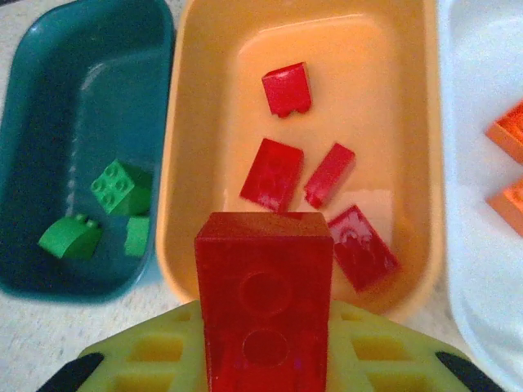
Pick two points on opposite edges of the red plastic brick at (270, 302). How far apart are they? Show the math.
Real size ~ 2.6 cm
Opposite edges: (201, 302), (329, 302)
Size in the image = 329 - 201 = 128 px
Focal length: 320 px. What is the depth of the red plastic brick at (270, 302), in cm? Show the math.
Distance = focal length * real size / size in the image = 320 * 2.6 / 128 = 6.5 cm
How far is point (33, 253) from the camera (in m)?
0.278
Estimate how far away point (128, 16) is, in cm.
27.5
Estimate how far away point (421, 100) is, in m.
0.179
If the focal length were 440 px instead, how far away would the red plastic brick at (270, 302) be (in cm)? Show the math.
Distance = focal length * real size / size in the image = 440 * 2.6 / 128 = 8.9 cm
